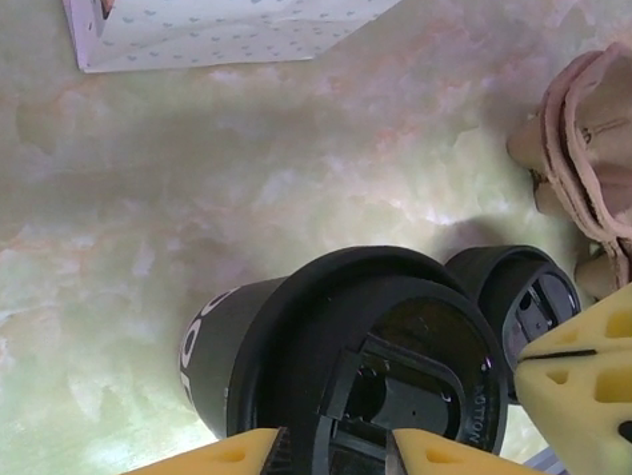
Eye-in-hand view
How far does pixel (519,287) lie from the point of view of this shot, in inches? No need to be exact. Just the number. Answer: 10
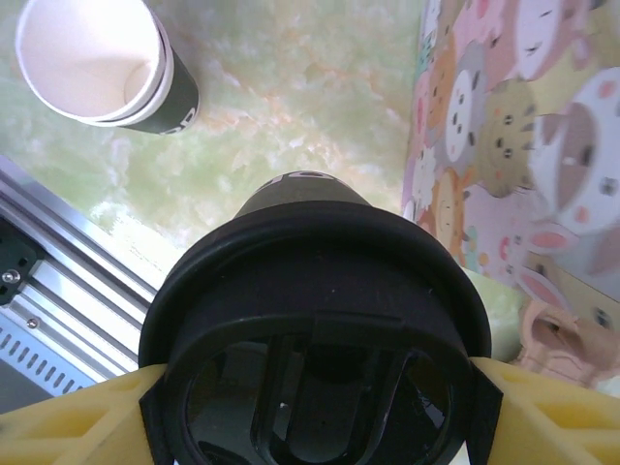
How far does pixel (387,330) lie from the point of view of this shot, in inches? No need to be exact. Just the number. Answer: 3
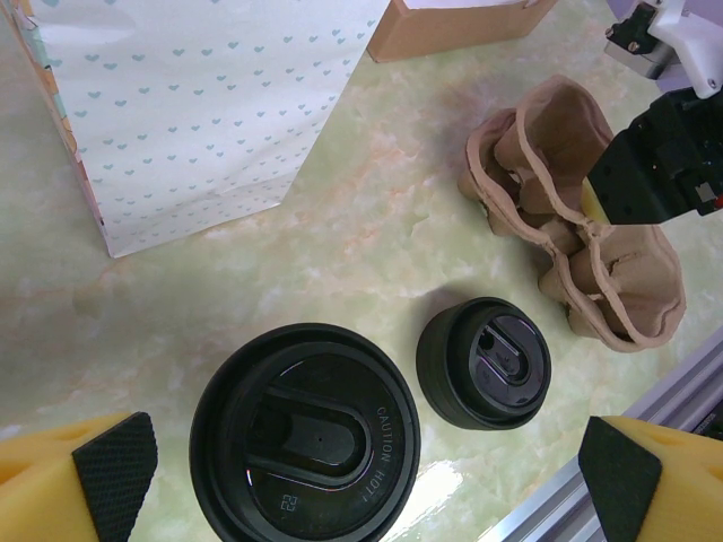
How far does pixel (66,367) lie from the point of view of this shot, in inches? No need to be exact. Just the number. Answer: 9
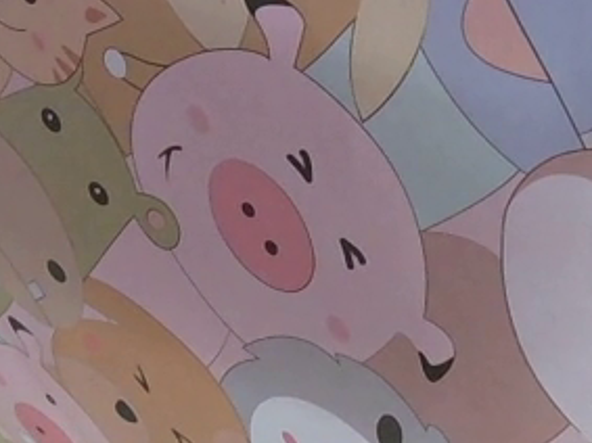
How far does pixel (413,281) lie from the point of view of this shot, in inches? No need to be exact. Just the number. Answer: 5
